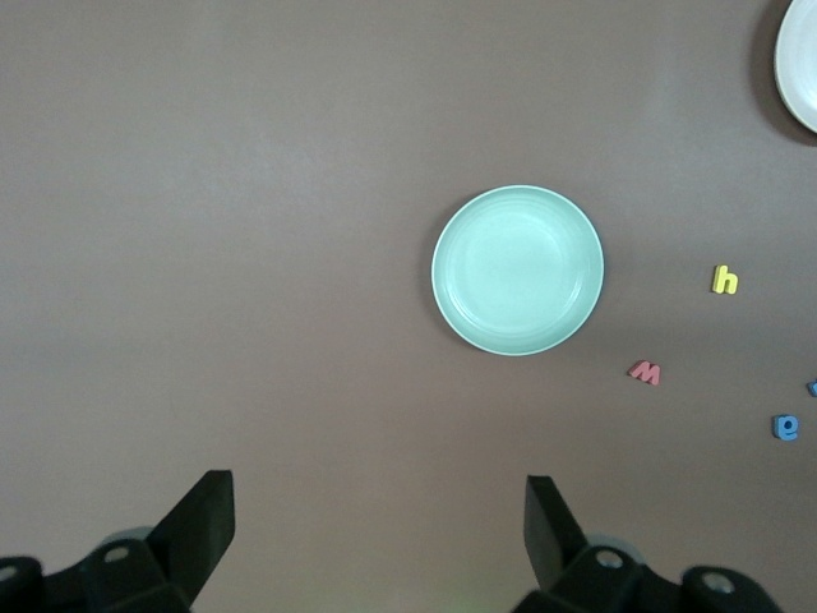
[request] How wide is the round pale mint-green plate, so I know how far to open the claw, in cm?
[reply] I'd put it at 20.0 centimetres.
